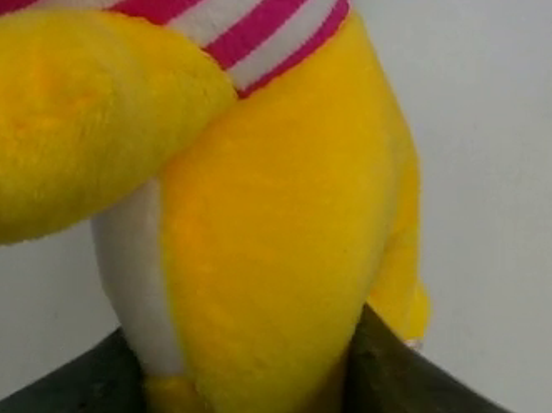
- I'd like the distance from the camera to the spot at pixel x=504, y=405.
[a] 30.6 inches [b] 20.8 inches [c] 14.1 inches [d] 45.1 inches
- c
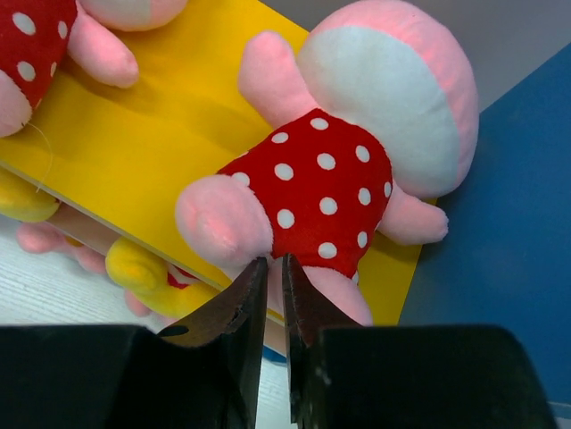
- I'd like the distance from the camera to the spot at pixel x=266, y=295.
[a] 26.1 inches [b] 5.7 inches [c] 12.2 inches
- b
